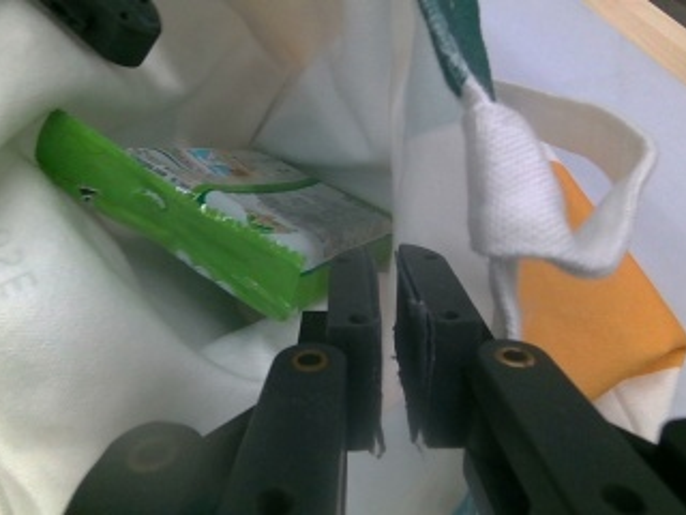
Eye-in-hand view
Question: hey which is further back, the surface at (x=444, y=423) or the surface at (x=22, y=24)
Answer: the surface at (x=22, y=24)

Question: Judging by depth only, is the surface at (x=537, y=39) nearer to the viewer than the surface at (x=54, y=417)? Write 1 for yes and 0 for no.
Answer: 0

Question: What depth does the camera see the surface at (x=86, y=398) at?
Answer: about 12 centimeters

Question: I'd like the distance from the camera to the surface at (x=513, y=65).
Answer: about 32 centimeters

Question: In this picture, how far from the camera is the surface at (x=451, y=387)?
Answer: about 8 centimeters

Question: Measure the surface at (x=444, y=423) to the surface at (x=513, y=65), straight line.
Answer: about 31 centimeters

